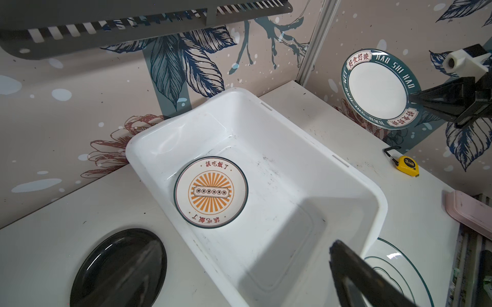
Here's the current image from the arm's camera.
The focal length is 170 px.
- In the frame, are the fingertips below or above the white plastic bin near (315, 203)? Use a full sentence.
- The fingertips appear below the white plastic bin near (315, 203) in the frame.
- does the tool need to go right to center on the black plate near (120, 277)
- nope
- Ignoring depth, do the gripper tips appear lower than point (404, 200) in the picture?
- Yep.
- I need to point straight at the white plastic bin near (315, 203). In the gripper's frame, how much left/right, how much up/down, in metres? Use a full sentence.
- The alignment correction needed for the white plastic bin near (315, 203) in the tool frame is 0.186 metres to the right and 0.227 metres down.
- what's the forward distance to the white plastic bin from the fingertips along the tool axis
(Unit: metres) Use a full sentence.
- For the fingertips to be even with the white plastic bin, the arm must advance 0.277 metres.
